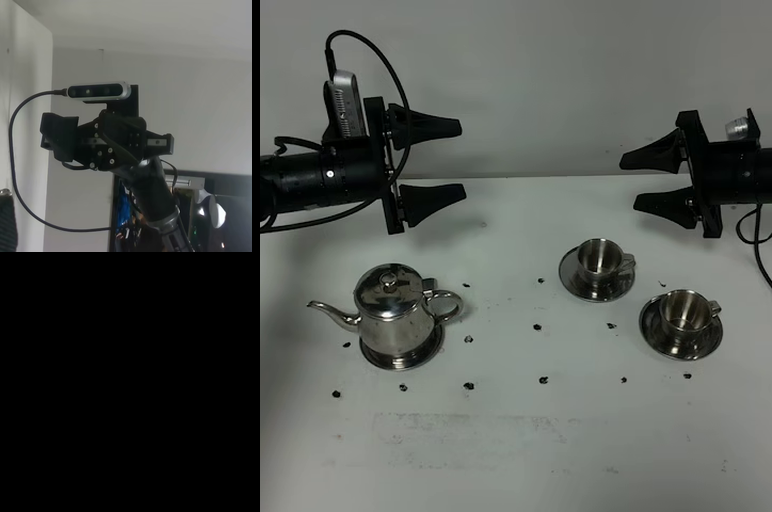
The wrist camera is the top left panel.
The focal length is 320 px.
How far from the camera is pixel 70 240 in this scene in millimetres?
901

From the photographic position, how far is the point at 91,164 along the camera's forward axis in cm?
38.3

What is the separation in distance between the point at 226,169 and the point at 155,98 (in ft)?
0.969

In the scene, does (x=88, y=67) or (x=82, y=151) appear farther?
(x=88, y=67)

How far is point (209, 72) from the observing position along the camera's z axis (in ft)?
3.019

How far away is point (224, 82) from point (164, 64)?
0.583ft

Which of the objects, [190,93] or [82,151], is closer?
[82,151]

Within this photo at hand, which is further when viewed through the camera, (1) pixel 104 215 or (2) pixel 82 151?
(1) pixel 104 215

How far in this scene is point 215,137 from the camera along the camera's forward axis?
3.088ft

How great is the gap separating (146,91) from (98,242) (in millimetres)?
451

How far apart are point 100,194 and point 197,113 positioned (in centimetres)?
36.0

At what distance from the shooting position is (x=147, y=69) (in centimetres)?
90.7

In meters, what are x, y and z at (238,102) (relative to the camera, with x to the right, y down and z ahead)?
(0.320, -0.067, 0.935)

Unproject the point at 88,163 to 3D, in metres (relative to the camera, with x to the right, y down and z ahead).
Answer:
(-0.046, 0.045, 0.386)

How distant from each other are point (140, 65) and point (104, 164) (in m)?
0.572

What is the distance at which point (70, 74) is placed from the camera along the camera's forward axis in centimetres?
88.9

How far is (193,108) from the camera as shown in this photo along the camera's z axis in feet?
3.045

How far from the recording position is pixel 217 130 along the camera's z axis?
93.9 centimetres

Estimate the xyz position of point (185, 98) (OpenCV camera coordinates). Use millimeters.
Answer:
(170, -77, 924)

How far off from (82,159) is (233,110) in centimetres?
66.2

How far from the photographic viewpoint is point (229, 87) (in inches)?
36.56
